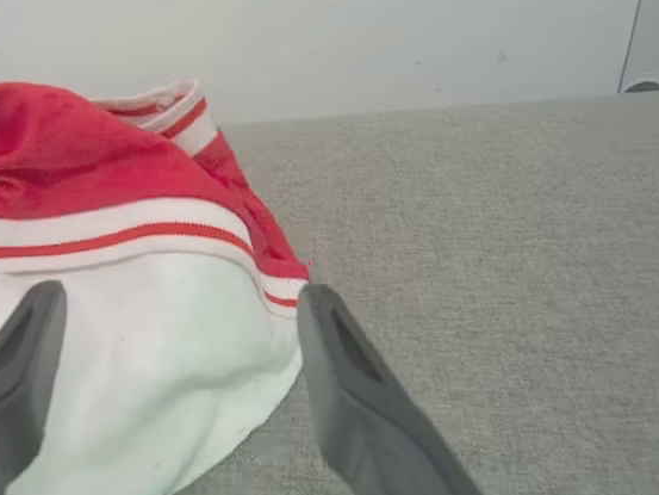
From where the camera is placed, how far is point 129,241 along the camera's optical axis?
6.35 inches

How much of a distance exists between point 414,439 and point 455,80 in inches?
20.50

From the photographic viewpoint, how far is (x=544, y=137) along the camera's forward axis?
317mm

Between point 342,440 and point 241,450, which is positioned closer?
point 342,440

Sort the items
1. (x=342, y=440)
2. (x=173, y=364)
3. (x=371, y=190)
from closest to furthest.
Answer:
1. (x=342, y=440)
2. (x=173, y=364)
3. (x=371, y=190)

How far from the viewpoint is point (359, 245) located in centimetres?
24.6

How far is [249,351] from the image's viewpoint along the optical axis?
0.17 meters

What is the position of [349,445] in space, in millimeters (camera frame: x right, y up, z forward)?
(2, -27, 87)

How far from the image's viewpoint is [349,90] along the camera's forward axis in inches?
21.98

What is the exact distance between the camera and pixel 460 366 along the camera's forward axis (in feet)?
0.65

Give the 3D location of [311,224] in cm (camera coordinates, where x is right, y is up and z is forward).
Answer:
(-0.8, 0.9, 25.8)

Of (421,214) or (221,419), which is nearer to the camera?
(221,419)

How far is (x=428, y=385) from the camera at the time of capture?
193 millimetres

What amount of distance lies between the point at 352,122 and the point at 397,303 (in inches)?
6.10

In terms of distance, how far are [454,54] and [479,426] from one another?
43.1cm

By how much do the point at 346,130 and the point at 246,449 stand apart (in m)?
0.21

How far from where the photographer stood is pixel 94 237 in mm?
159
